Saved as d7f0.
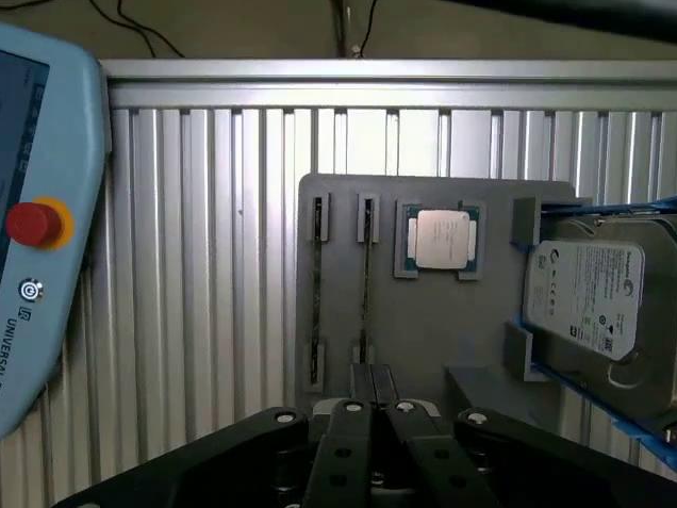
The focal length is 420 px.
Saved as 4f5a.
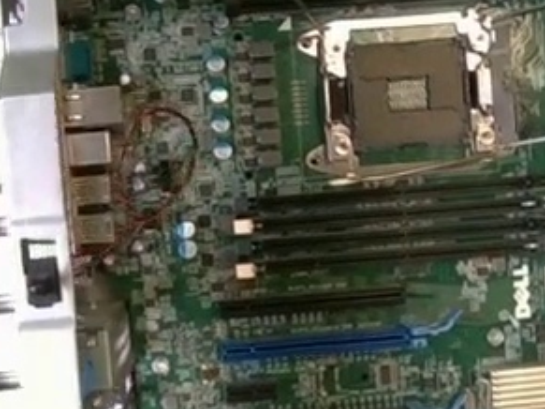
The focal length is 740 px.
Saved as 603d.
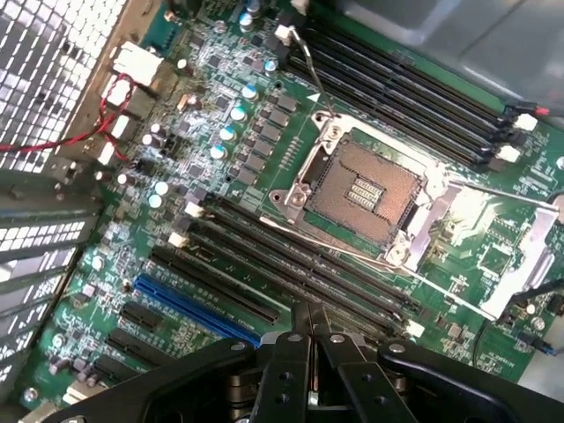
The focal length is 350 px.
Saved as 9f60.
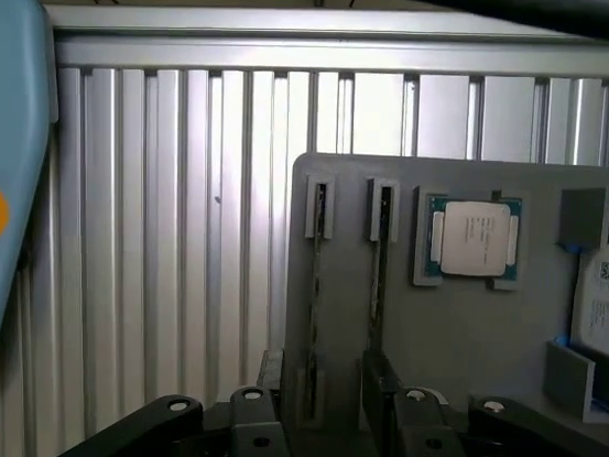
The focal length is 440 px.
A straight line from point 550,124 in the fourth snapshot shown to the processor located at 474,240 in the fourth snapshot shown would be 0.09 m long.
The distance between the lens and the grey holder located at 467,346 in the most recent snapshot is 0.27 m.
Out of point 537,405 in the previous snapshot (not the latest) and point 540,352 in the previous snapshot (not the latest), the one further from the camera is point 540,352 in the previous snapshot (not the latest).
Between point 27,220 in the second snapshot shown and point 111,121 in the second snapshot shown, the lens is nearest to point 27,220 in the second snapshot shown.
